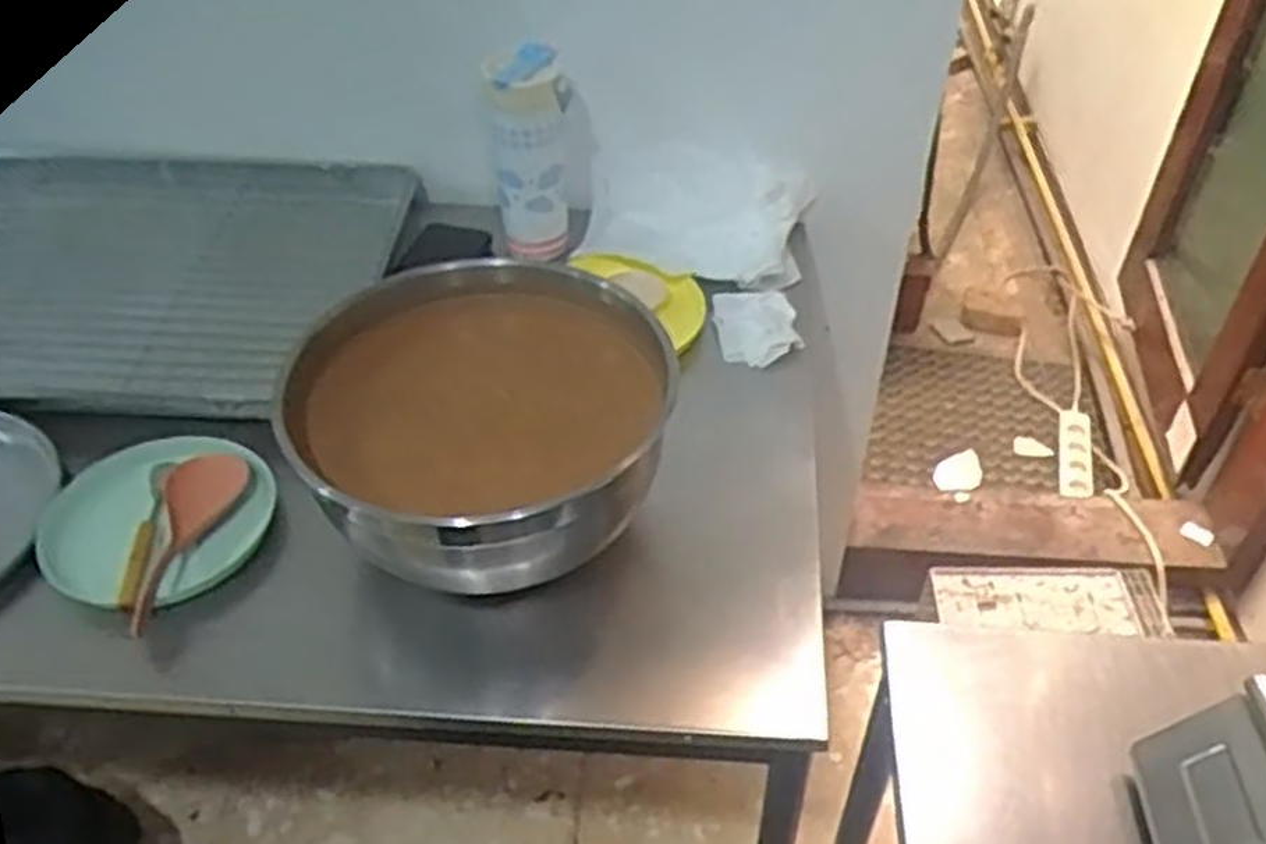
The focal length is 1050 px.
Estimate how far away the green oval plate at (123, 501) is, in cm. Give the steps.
Opposite edges: (37, 563), (276, 483)
Real size ≈ 20.7 cm
Size in the image = √((276 − 37)² + (563 − 483)²) = 252 px
Distance = focal length × real size / size in the image = 1050 × 20.7 / 252 = 86.2 cm
